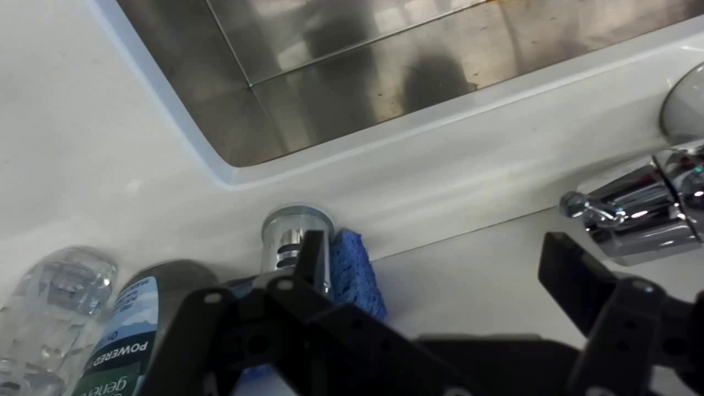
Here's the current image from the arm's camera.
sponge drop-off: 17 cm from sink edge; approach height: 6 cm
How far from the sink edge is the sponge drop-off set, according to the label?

The sponge drop-off is set at 17 cm from the sink edge.

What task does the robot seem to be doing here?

Working beside a kitchen sink

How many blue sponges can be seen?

One

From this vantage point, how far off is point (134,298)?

243 millimetres.

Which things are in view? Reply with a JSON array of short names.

["metal sink basin", "white countertop", "chrome faucet", "blue sponge", "clear bottle", "dark bottle with a label", "shiny metal cylinder", "black gripper"]

